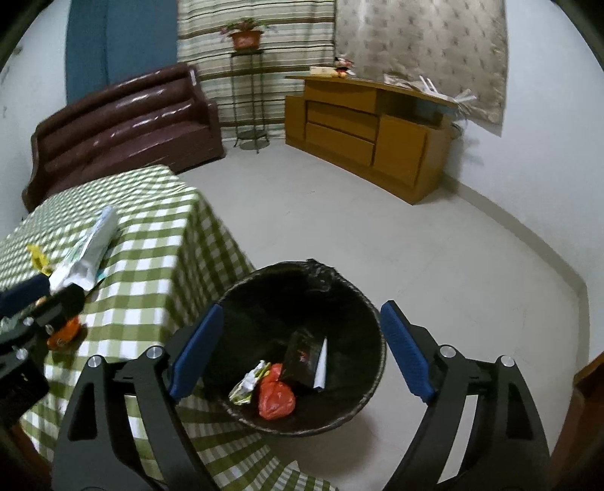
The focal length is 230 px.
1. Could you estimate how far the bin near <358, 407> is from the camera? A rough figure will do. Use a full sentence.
The z-distance from the camera to the bin near <358, 407> is 186 millimeters.
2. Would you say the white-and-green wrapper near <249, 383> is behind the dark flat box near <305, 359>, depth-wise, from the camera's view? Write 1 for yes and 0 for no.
0
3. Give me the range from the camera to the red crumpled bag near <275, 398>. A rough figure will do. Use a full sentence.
In this image, the depth of the red crumpled bag near <275, 398> is roughly 229 millimeters.
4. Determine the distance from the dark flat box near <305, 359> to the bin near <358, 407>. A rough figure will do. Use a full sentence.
The distance from the dark flat box near <305, 359> to the bin near <358, 407> is 115 millimeters.
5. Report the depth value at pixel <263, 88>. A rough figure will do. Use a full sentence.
Seen from the camera, pixel <263, 88> lies at a depth of 1806 millimeters.
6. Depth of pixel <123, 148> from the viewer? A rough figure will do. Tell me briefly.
Pixel <123, 148> sits 1364 millimeters from the camera.
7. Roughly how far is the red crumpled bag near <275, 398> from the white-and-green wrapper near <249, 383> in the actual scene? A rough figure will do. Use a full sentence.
The direct distance between the red crumpled bag near <275, 398> and the white-and-green wrapper near <249, 383> works out to 36 millimeters.
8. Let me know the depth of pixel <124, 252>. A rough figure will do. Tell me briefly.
The camera depth at pixel <124, 252> is 179 millimeters.
